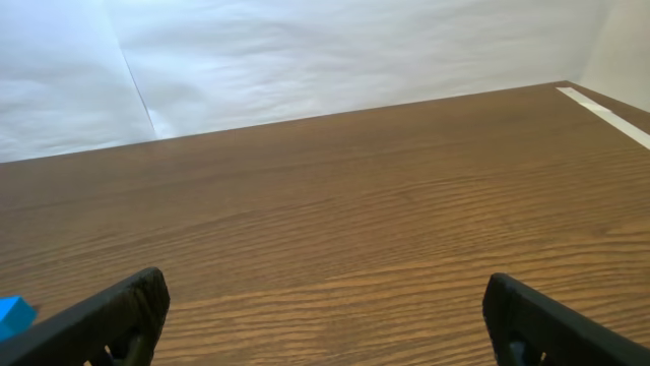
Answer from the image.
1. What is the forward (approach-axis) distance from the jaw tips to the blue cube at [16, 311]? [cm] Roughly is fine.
Approx. 9 centimetres.
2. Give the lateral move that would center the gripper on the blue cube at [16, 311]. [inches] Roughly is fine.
From here, 11 inches to the left.
